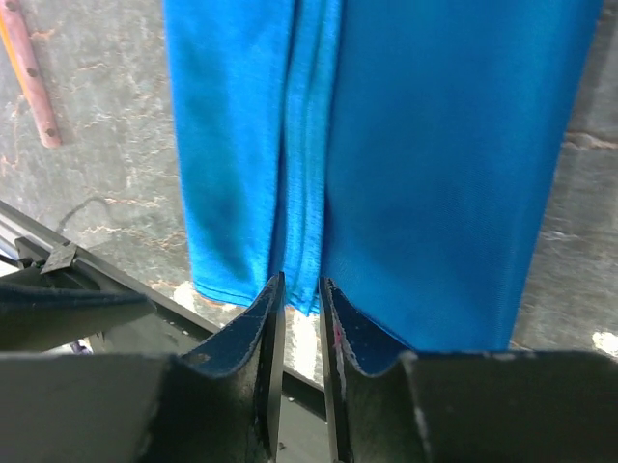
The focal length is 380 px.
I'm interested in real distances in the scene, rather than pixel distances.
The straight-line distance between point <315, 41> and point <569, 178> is nine centimetres.
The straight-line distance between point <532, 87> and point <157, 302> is twenty-eight centimetres.
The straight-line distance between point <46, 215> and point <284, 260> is thirty-four centimetres.
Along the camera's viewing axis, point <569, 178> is eleven centimetres out.
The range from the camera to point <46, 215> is thirty-nine centimetres.
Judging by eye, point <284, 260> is eighteen centimetres from the camera.
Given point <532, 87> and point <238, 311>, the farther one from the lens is point <238, 311>.
